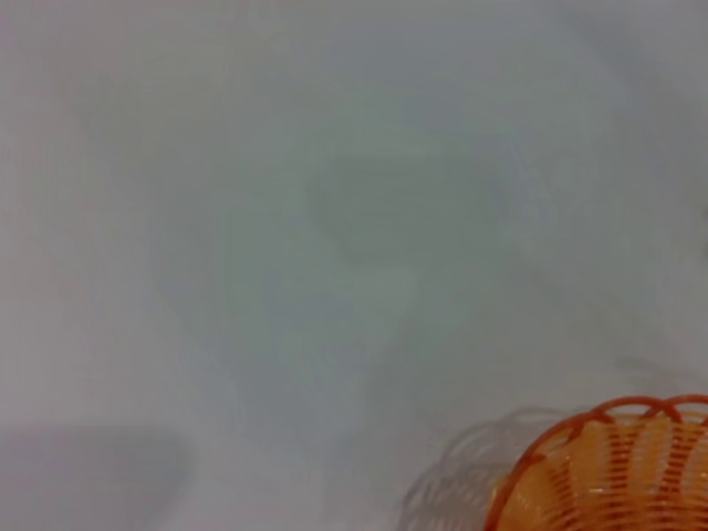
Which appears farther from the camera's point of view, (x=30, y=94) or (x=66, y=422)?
(x=30, y=94)

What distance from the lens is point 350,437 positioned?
0.873 feet

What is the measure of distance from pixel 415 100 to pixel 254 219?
0.120 m

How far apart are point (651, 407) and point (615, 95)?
0.639 feet

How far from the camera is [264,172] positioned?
1.028ft

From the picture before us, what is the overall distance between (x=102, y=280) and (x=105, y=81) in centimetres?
10.3

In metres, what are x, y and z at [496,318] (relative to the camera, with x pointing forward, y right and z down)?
(0.312, 0.069, 0.023)

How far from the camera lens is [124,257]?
0.905 ft

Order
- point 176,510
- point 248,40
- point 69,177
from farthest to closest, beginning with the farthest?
point 248,40, point 69,177, point 176,510

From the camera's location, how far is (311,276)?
295 mm

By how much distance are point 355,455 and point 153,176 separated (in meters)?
0.148

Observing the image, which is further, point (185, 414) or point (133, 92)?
point (133, 92)

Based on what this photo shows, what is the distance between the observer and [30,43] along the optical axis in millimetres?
313

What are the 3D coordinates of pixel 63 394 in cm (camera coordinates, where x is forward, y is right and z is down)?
(24.5, -10.2, 4.6)

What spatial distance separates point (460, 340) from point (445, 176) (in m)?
0.089

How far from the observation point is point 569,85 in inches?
15.76

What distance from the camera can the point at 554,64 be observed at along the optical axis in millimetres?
405

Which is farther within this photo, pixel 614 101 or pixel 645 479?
pixel 614 101

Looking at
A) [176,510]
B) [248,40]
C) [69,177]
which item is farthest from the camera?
[248,40]

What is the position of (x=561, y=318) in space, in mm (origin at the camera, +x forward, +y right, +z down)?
(321, 102, 24)

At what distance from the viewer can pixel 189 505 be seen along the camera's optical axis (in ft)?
0.785

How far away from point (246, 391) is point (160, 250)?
0.070m

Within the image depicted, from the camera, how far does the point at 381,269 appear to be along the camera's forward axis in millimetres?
306
